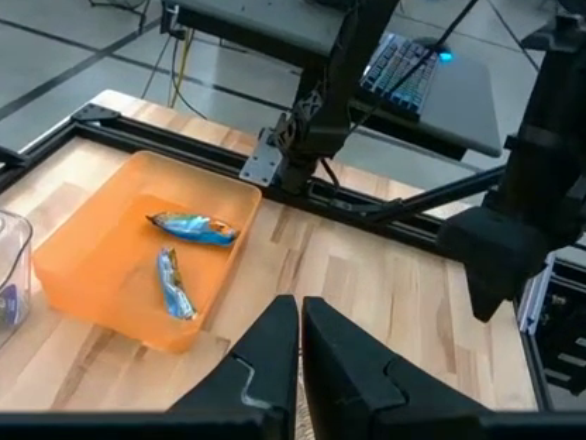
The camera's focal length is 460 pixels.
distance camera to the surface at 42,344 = 43.3 cm.
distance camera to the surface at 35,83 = 246.5 cm.
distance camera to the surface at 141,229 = 59.6 cm.
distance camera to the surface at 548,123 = 31.5 cm.
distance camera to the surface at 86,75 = 267.5 cm.
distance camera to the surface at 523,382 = 56.3 cm.
